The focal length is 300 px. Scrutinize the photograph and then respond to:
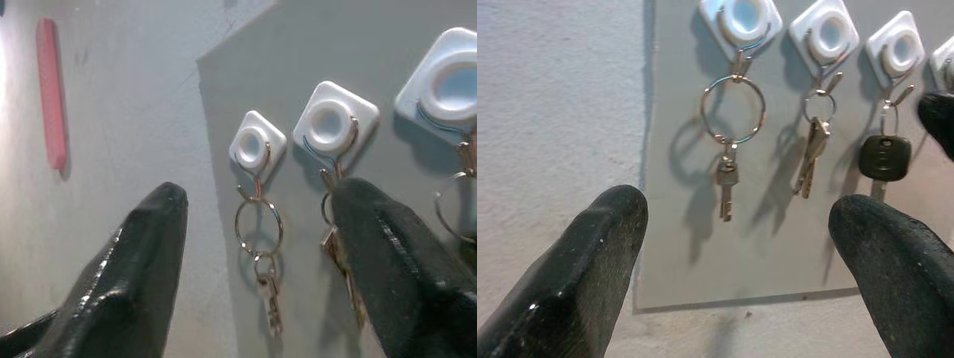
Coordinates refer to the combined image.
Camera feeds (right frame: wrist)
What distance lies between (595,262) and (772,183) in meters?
0.167

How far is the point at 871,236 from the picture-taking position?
79mm

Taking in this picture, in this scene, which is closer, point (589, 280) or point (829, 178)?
point (589, 280)

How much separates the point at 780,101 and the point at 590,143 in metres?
0.123

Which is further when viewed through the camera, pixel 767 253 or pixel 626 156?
pixel 767 253

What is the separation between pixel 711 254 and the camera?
0.719 ft

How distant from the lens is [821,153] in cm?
22.2

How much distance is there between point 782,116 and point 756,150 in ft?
0.097

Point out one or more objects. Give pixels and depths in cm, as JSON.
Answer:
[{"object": "black-headed key", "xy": [886, 158], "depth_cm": 21.7}]

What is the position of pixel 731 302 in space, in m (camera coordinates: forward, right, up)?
(0.238, 0.010, -0.098)

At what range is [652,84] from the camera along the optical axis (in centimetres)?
17.7

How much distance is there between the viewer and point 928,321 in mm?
60

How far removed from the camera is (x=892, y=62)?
0.211 metres

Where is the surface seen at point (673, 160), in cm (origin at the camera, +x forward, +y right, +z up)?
(19.3, -2.8, 1.2)

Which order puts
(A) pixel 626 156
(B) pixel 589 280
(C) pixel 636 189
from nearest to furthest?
(B) pixel 589 280
(C) pixel 636 189
(A) pixel 626 156

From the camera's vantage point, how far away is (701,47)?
178 mm

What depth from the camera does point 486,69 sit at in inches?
6.02

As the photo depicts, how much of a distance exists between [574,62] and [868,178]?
0.223m
